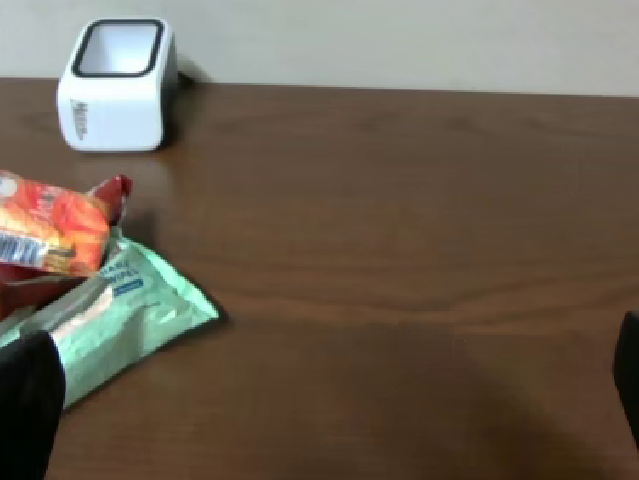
1. Poking the barcode near 2,247 so it drifts away from the green packet near 135,307: left or right side, as the camera sees it?
Right.
2. In a horizontally flipped print of this photo, which half, right or left, should you tell a friend to check for the barcode near 2,247?
Right.
